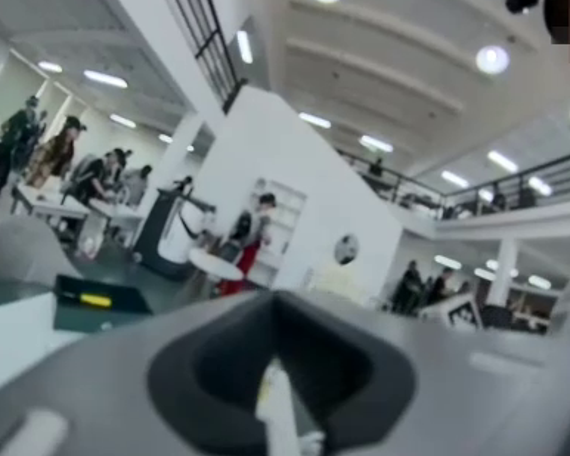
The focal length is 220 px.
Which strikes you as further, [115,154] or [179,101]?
[179,101]

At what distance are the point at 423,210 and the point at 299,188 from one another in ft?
13.122

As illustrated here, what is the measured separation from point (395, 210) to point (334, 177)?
87.38 inches

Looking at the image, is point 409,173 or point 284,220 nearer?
point 284,220

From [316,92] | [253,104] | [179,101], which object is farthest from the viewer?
[316,92]

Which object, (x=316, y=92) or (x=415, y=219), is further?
(x=316, y=92)

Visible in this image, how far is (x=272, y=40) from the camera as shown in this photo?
3.990m

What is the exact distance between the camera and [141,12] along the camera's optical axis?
1168 mm

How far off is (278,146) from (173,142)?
179.5 centimetres

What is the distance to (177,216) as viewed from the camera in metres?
2.554

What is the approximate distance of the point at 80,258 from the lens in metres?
1.876

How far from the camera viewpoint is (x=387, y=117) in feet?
20.353

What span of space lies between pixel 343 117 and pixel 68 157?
7791 mm

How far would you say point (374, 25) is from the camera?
352.1 cm

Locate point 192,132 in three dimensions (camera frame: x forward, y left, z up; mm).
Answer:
(2999, 1414, 1433)

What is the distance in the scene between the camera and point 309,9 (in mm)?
3644

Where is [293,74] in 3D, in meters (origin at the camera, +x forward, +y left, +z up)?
(5.900, -0.315, 4.766)

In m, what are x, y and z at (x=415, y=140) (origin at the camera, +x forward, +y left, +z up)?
(6.761, -4.605, 2.850)

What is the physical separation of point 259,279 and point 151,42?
3.631 metres

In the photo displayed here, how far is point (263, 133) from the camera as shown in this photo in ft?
12.429

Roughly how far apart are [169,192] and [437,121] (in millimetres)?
7175

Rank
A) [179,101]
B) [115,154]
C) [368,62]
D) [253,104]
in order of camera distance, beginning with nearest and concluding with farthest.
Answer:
[115,154] → [179,101] → [253,104] → [368,62]

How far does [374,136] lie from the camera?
24.799 ft
